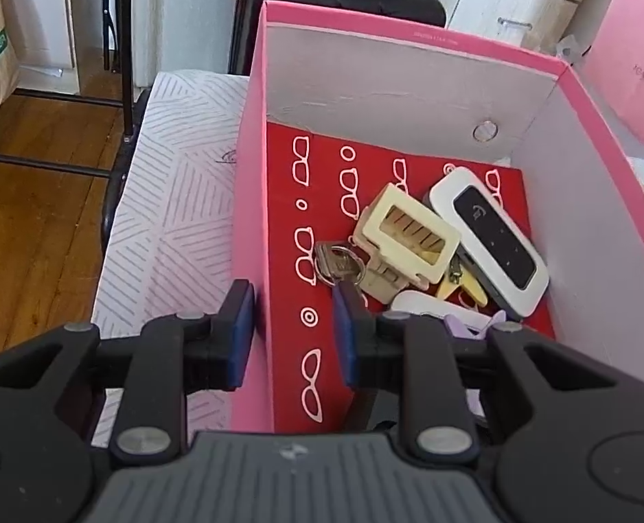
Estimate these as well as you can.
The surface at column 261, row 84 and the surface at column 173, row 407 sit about 16.2 cm from each other.
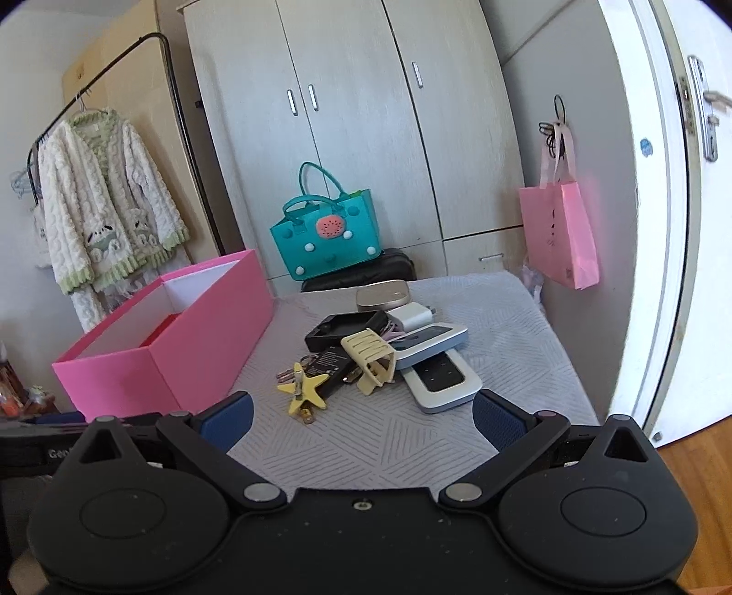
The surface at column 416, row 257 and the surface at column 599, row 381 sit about 75.8 cm from each other.
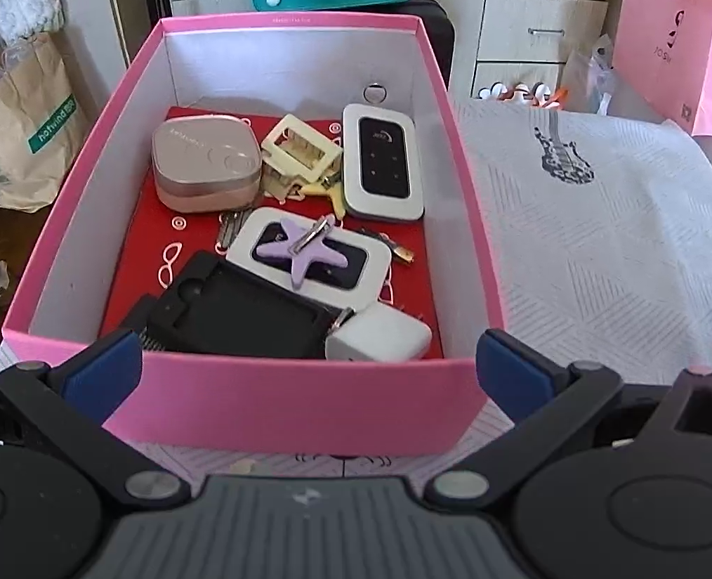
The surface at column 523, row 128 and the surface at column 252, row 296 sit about 31.2 cm from each other.
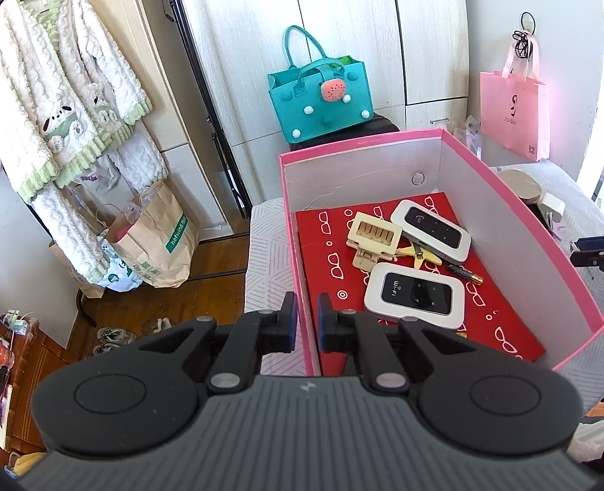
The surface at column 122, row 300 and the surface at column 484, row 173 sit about 153.3 cm from each other.
